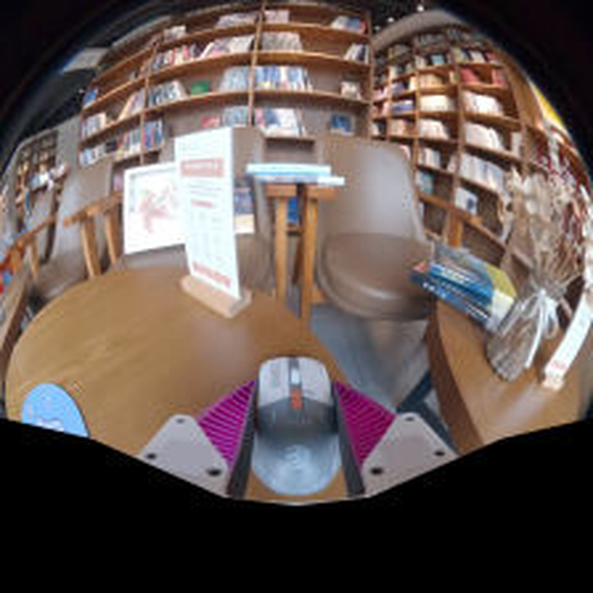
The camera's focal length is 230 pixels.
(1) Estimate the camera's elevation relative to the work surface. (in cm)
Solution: 19.0 cm.
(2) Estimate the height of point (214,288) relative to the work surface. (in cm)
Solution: 1.9 cm.
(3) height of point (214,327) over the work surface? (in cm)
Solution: 0.0 cm.
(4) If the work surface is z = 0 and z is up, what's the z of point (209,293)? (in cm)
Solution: 1.6 cm.
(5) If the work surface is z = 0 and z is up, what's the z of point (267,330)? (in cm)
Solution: 0.0 cm.
